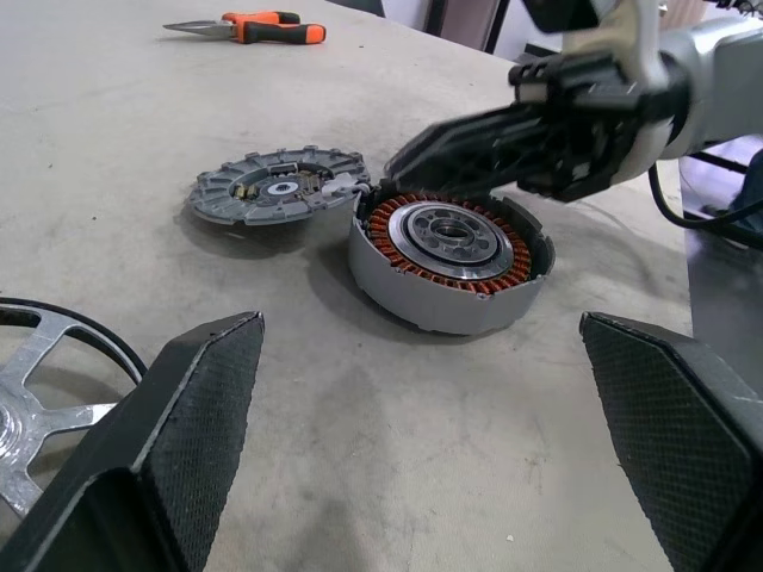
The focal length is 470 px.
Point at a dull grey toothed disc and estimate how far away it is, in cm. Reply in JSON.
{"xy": [277, 187], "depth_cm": 23.8}
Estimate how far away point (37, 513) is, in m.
0.052
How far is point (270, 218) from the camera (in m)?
0.202
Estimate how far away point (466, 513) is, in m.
0.143
